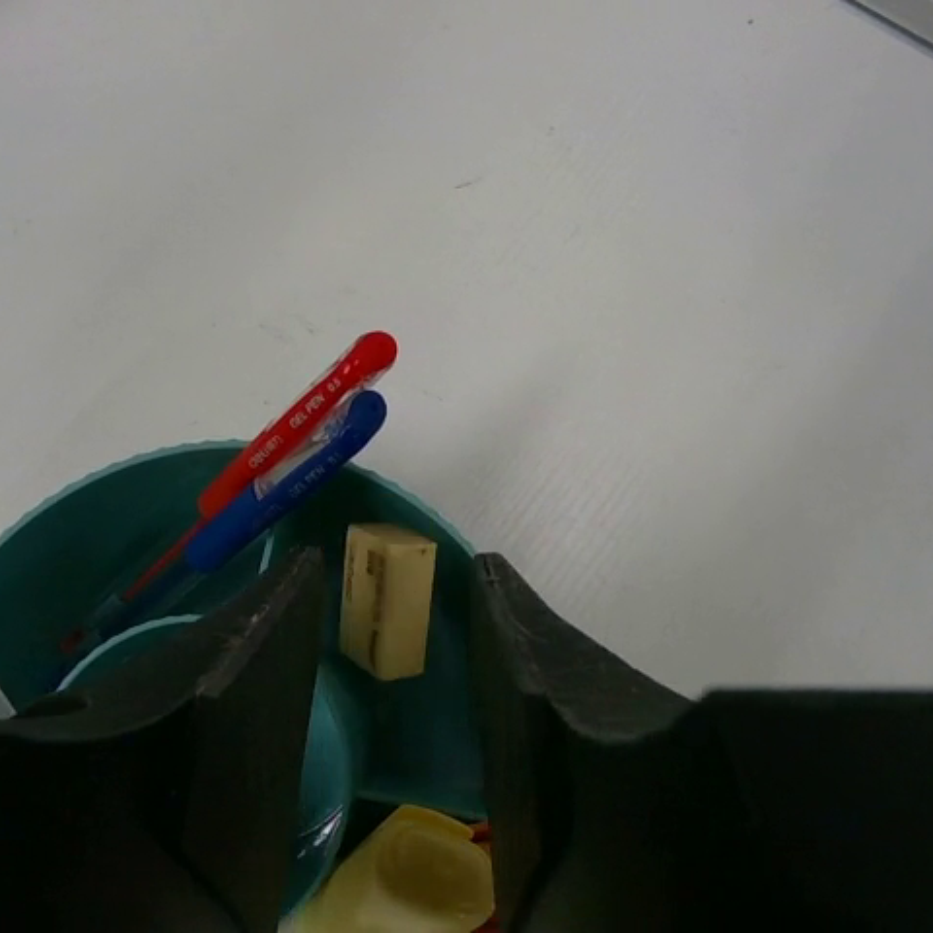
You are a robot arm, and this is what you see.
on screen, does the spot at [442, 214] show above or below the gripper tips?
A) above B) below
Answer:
A
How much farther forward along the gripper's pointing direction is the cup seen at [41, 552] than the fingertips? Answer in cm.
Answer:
2.0 centimeters
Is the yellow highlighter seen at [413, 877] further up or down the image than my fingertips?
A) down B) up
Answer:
A
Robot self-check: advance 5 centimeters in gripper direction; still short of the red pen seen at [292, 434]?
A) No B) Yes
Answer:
A
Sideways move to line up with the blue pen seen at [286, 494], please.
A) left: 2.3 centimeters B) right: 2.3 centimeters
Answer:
A
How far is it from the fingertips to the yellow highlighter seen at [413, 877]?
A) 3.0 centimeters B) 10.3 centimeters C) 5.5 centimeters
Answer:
C
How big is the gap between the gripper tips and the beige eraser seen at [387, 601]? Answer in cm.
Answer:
0.8 centimeters
